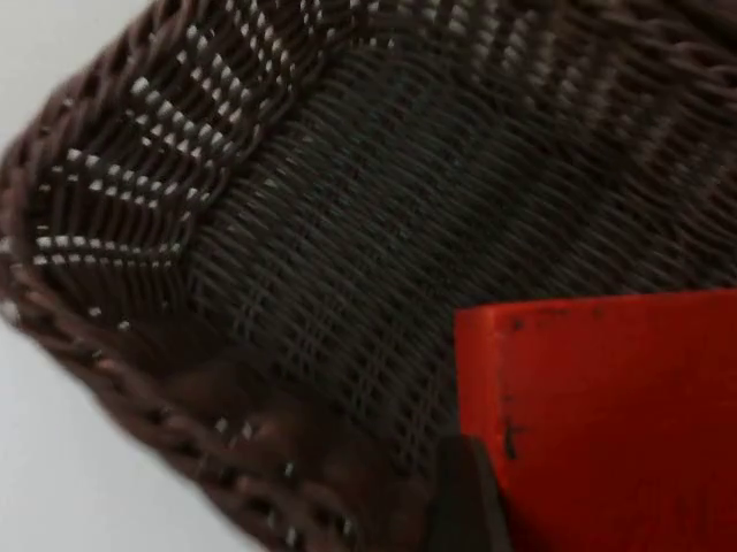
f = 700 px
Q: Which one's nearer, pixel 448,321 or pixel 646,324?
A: Pixel 646,324
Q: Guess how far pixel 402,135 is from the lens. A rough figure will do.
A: 255 mm
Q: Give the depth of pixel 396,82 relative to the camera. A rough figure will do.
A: 260 mm
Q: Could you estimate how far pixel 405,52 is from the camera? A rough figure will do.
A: 262 mm
